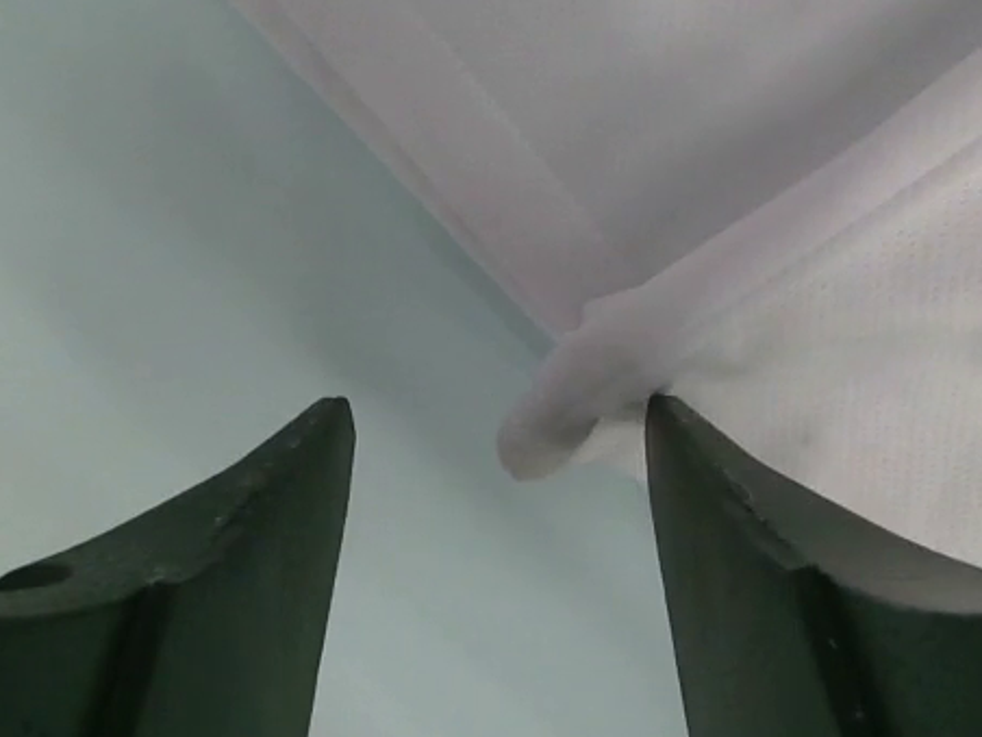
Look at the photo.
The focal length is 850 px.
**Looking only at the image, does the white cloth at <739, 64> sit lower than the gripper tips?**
No

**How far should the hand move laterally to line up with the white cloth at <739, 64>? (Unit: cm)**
Right 3.5 cm

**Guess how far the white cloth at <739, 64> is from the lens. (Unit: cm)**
12.1 cm

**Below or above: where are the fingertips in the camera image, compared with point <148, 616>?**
Above

